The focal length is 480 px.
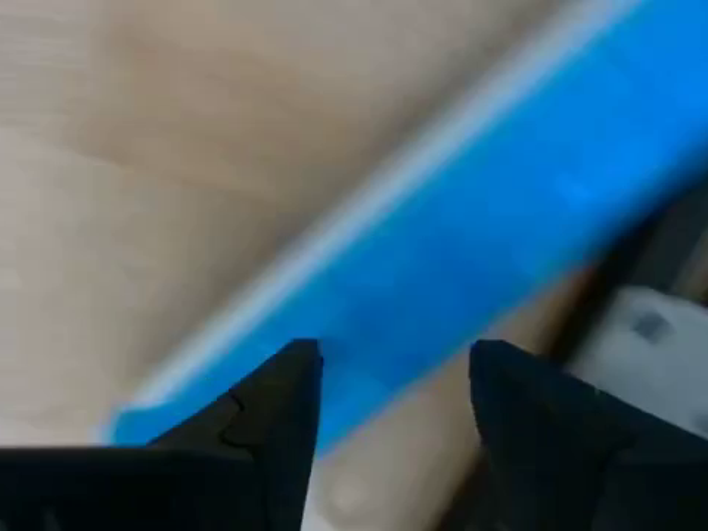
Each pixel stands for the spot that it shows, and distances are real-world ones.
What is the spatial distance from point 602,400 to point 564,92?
0.266 feet

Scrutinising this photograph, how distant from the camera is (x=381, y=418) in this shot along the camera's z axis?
0.183m

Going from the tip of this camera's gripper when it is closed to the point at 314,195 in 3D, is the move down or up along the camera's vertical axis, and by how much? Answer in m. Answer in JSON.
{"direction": "up", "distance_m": 0.041}

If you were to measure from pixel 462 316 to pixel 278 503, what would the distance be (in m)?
0.080

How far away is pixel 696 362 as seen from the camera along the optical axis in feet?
0.569

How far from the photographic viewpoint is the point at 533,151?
0.122 meters

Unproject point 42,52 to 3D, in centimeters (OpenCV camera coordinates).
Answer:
(-7.9, -5.4, 11.9)

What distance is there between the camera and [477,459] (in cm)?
20.2

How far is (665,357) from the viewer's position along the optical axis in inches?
6.72

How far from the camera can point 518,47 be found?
141 millimetres

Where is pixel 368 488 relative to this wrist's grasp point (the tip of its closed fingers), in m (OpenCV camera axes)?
(-0.003, 0.074, 0.088)

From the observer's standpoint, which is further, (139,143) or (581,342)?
(581,342)

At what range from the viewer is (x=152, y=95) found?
0.127 m

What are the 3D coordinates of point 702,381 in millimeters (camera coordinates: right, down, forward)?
(130, 43, 177)

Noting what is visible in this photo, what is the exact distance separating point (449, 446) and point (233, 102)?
154 mm

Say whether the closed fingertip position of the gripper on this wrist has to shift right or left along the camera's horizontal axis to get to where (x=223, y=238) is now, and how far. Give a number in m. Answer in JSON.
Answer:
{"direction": "left", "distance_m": 0.049}

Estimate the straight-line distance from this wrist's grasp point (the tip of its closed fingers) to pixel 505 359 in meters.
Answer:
0.029

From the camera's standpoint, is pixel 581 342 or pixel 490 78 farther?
pixel 581 342

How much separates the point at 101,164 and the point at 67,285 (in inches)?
1.55

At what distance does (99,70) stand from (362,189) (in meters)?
0.079

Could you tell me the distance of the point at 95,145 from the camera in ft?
0.425

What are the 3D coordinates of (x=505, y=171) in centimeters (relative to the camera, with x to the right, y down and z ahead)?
(3.9, -2.4, 12.2)

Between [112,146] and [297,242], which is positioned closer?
[112,146]

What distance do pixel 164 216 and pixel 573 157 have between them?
11.5cm

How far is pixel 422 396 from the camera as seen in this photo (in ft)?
0.602
